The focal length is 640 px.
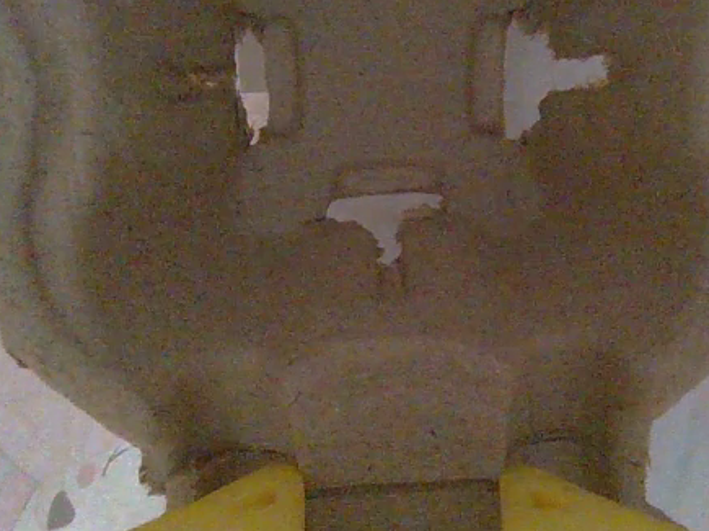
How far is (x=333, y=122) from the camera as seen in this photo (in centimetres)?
8.9

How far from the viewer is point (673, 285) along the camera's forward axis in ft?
0.26

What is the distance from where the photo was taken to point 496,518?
0.08 m

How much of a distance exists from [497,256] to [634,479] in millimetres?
38

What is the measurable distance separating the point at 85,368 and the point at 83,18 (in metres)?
0.04

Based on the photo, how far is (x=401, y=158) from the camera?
0.289 ft

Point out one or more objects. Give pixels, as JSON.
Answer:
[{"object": "pulp tray", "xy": [393, 194]}]

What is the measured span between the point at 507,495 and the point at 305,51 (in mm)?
63

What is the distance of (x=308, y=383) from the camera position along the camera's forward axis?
0.08 meters

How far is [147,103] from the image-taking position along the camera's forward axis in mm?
81

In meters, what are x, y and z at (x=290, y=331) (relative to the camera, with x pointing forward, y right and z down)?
(0.081, -0.008, 0.008)

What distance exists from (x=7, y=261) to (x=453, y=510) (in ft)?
0.20

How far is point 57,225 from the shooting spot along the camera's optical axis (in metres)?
0.08

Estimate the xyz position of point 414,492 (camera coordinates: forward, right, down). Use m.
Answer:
(0.084, 0.008, 0.030)

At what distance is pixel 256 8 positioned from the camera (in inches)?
3.35
